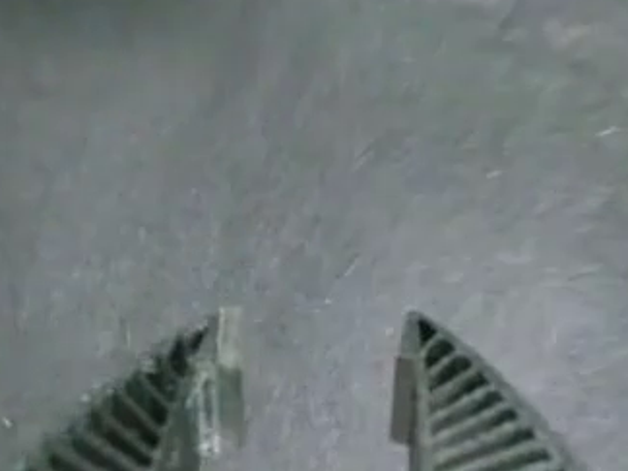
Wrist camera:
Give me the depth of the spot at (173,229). 19.5 cm
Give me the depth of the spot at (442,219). 19.5 cm
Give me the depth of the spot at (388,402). 20.1 cm
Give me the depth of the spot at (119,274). 19.7 cm
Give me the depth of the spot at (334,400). 20.1 cm
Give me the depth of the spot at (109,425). 10.5 cm
